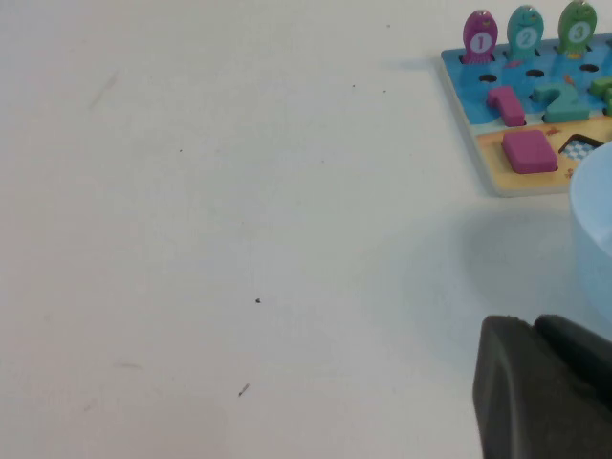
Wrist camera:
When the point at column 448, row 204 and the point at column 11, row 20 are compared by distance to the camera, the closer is the point at column 448, row 204.
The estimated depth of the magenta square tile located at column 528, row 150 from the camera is 0.341m.
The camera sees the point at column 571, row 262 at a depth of 0.282m.
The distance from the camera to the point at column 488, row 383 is 0.111m.
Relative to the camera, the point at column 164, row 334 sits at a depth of 0.270m.
